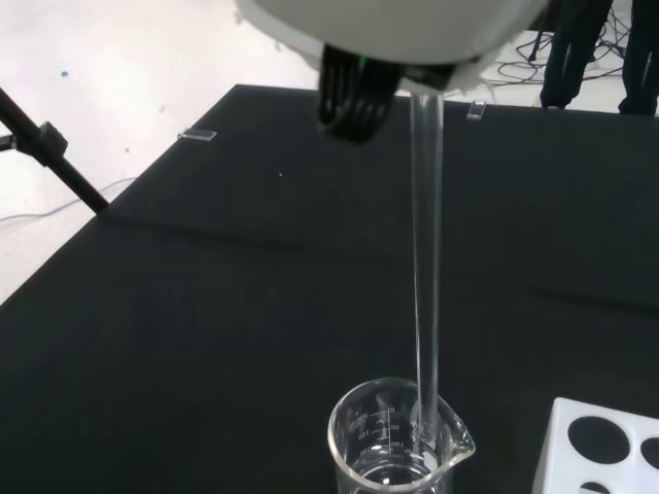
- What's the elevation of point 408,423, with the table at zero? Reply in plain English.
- It's 0.062 m up.
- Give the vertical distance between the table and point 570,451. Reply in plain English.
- Its height is 0.085 m.
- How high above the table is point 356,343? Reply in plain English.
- Its height is 0.000 m.
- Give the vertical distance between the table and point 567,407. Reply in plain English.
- It's 0.085 m up.
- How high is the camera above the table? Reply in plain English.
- The camera is at 0.375 m.
